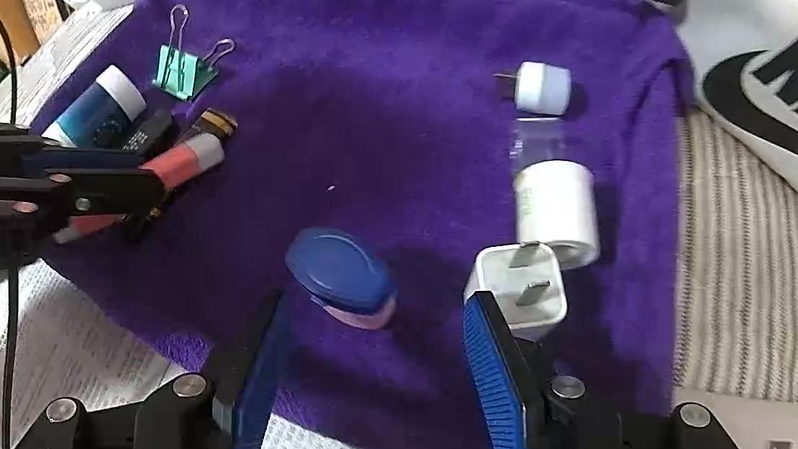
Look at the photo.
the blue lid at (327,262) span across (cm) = 2
